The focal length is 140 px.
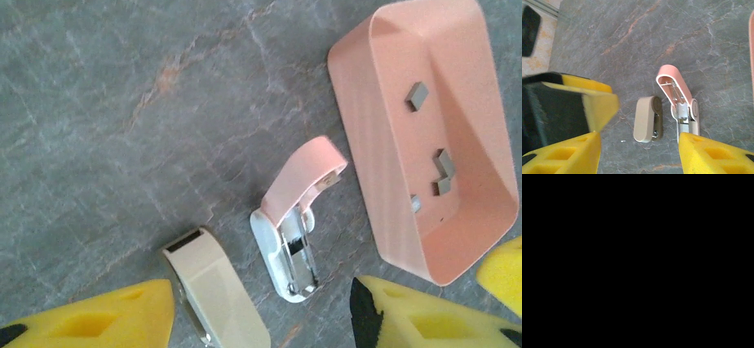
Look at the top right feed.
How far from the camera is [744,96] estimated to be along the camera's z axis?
0.156 meters

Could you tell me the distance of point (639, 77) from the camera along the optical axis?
25.7 cm

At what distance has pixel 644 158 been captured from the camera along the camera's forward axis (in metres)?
0.221

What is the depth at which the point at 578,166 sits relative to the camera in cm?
6.1

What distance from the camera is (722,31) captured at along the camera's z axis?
18.2cm

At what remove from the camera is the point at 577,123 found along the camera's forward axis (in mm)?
105

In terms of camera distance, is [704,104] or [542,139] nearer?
[542,139]

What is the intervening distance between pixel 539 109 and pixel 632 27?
0.803 ft

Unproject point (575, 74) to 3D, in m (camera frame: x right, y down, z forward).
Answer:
(-0.186, -0.034, 0.412)

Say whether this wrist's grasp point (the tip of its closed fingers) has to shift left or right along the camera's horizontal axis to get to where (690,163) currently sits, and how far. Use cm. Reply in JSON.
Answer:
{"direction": "right", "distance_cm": 2.6}

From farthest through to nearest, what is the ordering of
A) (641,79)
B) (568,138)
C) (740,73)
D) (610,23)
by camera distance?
(610,23), (641,79), (740,73), (568,138)

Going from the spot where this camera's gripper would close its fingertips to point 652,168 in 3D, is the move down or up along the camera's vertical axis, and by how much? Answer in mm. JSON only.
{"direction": "down", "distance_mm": 87}

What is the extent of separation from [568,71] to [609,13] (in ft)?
0.719

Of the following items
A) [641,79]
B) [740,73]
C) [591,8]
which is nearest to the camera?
[740,73]

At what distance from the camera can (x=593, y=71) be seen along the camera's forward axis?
0.354 meters

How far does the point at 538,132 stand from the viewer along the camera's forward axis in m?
0.100

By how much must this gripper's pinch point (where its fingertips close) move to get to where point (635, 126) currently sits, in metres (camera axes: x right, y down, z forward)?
(-0.006, 0.021, 0.100)

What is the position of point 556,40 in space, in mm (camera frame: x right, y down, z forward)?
(-334, -183, 567)

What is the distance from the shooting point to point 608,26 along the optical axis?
1.139 ft

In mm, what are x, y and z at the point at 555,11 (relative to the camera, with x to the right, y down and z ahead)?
(-394, -349, 658)

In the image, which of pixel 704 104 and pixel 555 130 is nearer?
pixel 555 130

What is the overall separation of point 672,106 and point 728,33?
11.5 cm

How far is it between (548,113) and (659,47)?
0.633 ft

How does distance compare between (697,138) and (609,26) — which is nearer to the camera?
(697,138)

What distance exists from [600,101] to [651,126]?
0.098 m

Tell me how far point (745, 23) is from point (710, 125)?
13.0 centimetres

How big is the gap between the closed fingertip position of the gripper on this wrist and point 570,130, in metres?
0.052
